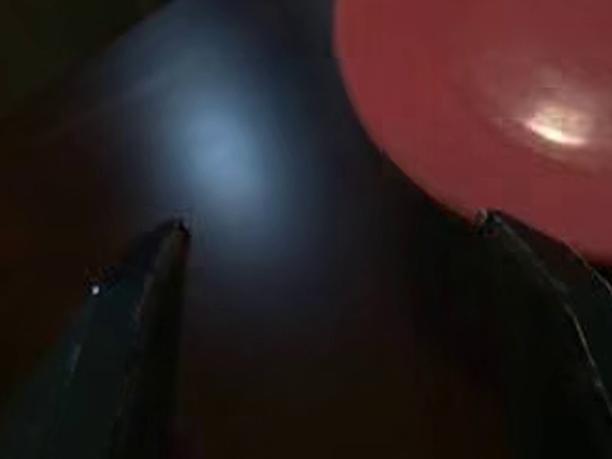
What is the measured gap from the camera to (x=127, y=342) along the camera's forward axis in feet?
0.27

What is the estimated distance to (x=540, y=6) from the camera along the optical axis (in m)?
0.30

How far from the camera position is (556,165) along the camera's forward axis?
25.6cm

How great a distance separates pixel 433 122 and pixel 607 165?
58mm

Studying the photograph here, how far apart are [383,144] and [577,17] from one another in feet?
0.34

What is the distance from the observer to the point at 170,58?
1.933 feet

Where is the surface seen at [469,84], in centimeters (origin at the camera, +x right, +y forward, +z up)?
(6.2, 28.8, 5.5)

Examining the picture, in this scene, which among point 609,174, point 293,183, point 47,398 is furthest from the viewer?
point 293,183

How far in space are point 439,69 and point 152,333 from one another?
0.747ft

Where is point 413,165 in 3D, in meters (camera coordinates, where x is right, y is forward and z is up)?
(0.034, 0.246, 0.021)

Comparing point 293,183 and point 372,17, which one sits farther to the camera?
point 293,183

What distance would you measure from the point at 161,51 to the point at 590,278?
553 millimetres

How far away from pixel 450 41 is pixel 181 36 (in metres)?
0.36

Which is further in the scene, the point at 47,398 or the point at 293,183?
the point at 293,183

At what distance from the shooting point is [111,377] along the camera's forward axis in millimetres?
78

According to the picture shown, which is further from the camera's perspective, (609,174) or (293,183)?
(293,183)

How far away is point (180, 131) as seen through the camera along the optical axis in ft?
1.68

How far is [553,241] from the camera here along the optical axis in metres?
0.10

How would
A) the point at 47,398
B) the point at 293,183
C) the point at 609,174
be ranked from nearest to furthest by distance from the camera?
the point at 47,398, the point at 609,174, the point at 293,183

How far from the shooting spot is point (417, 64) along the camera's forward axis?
0.29 metres

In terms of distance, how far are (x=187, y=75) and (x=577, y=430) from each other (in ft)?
1.69

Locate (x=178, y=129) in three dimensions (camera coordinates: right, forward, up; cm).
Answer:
(-8.7, 51.3, 6.8)

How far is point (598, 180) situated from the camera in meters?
0.25
